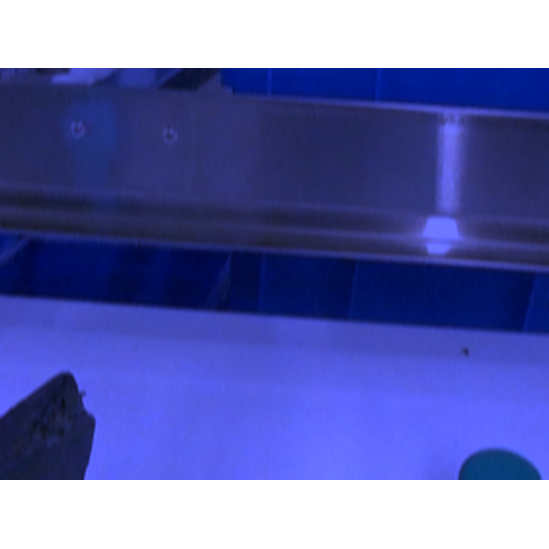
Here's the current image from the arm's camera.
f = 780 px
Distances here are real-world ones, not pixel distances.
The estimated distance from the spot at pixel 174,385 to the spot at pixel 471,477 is 222 mm.
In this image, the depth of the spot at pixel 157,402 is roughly 498 mm.
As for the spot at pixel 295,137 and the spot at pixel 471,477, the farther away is the spot at pixel 295,137.
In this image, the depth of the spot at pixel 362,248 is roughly 485 mm.
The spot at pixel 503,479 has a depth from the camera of 342 mm.
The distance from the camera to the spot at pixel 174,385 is 509 mm.
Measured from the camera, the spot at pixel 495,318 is 808 mm away.
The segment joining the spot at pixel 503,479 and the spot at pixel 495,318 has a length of 485 mm.
